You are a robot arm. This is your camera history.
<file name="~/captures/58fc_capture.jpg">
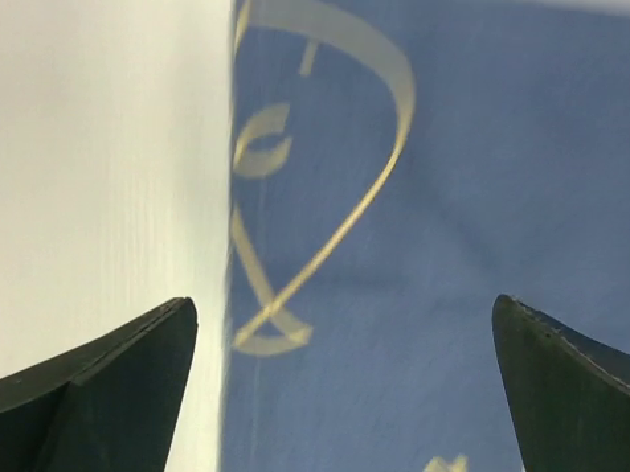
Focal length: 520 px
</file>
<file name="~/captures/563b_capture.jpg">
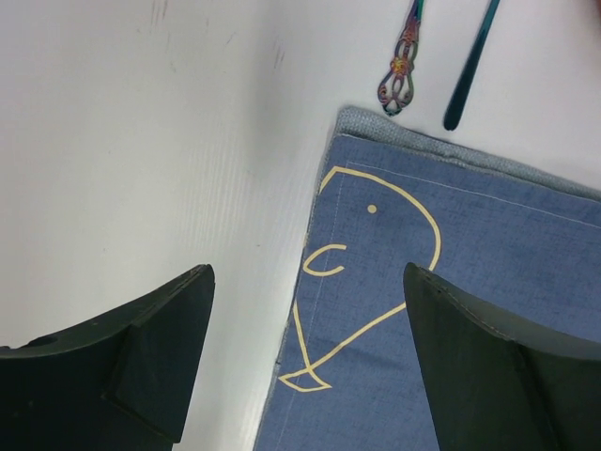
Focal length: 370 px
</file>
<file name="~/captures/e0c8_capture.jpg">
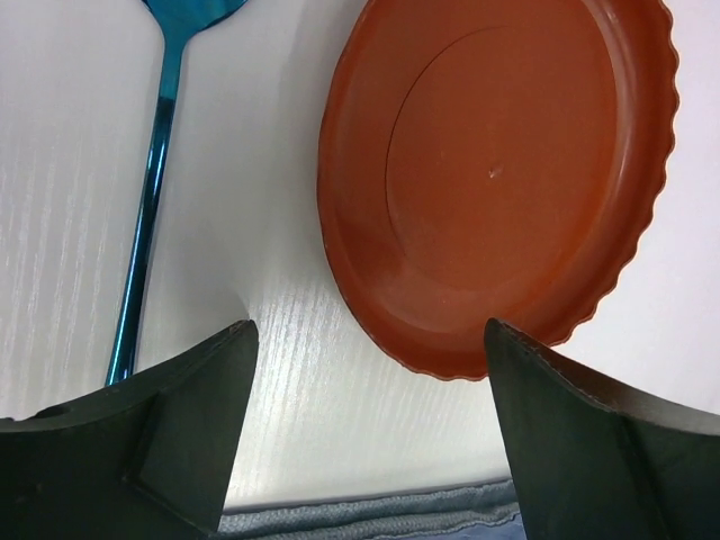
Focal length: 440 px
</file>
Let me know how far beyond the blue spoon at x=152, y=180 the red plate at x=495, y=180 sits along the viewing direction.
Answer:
2.2 in
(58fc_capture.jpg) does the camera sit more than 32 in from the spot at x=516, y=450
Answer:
No
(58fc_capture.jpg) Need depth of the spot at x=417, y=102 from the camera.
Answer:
12.4 in
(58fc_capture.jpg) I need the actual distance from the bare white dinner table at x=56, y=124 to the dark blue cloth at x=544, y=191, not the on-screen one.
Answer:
11.9 in
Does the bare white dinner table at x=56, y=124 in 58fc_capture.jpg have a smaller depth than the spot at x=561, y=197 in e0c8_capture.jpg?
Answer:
No
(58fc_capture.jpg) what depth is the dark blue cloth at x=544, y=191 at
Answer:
12.7 in
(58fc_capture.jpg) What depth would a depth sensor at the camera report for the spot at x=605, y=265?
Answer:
12.9 in
